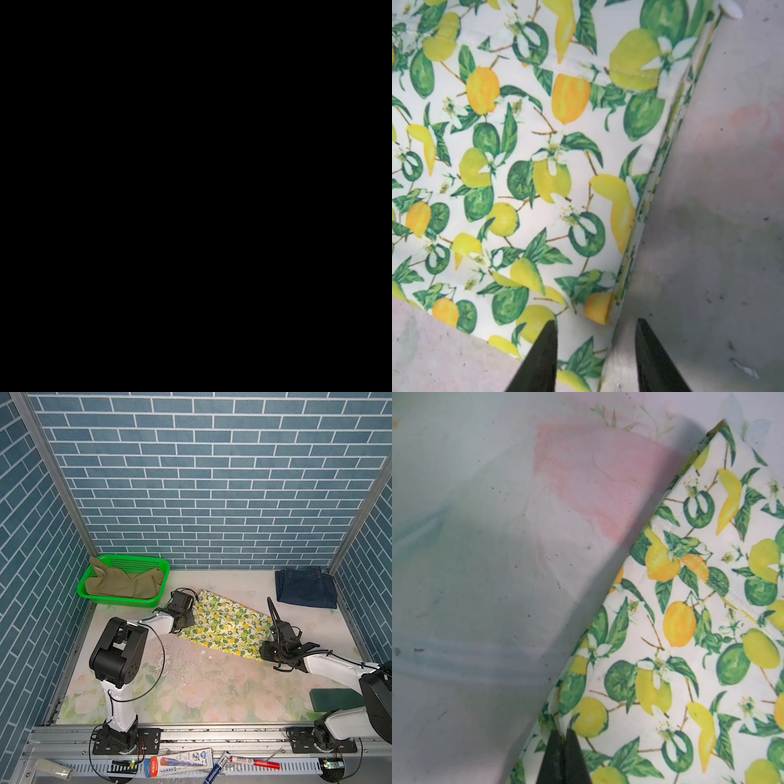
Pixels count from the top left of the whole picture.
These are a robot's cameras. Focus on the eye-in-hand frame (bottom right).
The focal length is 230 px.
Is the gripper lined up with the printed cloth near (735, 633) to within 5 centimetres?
nope

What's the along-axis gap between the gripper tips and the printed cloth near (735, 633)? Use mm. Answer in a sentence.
The axial distance from the jaws to the printed cloth near (735, 633) is 51 millimetres.

